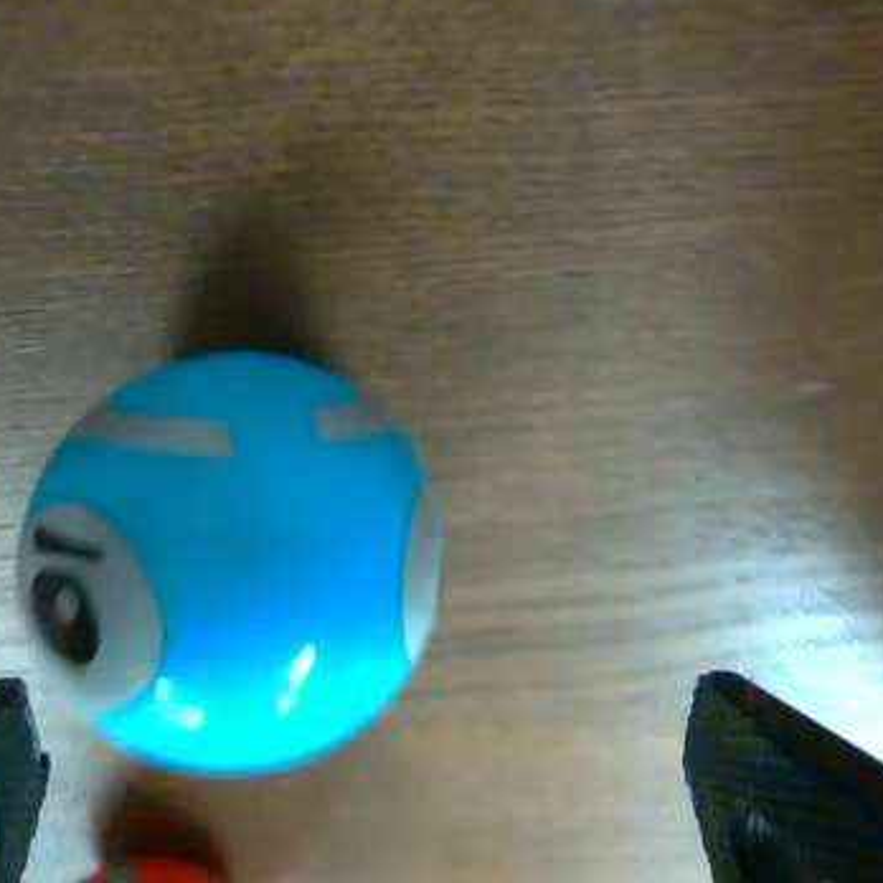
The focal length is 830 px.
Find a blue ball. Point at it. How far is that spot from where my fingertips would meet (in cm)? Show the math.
Where the fingertips would meet: pixel (365, 720), depth ≈ 9.5 cm
Blue ball: pixel (232, 539), depth ≈ 10.0 cm
Ahead = object depth - fingertip depth = 10.0 - 9.5 = 0.5 cm
Right of the fingertips ≈ -1.6 cm
Down from the fingertips ≈ -2.0 cm
Distance = √(ahead² + right² + down²) = √(0.5² + (-1.6)² + (-2.0)²) = 2.6 cm
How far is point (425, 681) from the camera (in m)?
0.171
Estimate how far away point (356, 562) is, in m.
0.105
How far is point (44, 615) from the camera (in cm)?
10.7
